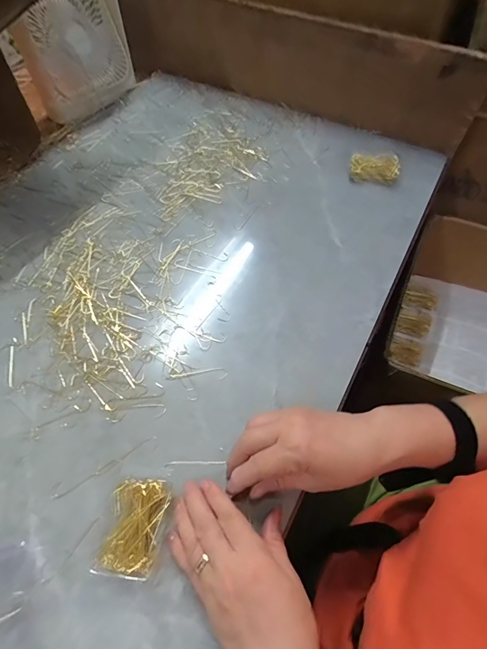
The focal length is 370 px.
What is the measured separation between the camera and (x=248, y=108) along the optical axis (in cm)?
73.1

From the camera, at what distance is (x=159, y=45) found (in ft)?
2.533

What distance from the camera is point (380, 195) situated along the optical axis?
57.6cm

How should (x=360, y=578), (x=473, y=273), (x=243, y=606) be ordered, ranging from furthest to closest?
(x=473, y=273)
(x=360, y=578)
(x=243, y=606)

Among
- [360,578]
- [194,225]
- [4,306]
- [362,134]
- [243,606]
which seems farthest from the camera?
[362,134]

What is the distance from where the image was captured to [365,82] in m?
0.625

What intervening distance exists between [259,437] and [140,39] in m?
0.861

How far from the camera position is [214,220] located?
54.9cm

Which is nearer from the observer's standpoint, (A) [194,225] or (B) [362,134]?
(A) [194,225]

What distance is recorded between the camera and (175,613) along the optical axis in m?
0.297

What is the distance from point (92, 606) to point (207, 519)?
0.115 metres

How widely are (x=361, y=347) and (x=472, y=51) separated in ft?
1.532

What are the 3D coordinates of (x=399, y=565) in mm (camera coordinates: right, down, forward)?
(124, 191, 295)

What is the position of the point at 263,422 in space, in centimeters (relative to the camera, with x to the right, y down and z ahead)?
(1.8, 8.7, 33.1)

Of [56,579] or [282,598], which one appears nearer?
[282,598]

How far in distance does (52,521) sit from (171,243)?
35.1 centimetres

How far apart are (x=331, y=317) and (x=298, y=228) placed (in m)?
0.166

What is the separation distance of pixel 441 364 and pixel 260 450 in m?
0.529

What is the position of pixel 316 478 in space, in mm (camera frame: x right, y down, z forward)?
(60, 128, 309)

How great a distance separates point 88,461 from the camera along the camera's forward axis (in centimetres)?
35.8

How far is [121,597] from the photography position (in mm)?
302

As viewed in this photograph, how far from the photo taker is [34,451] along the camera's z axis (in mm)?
363

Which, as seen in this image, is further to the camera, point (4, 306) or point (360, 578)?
point (4, 306)
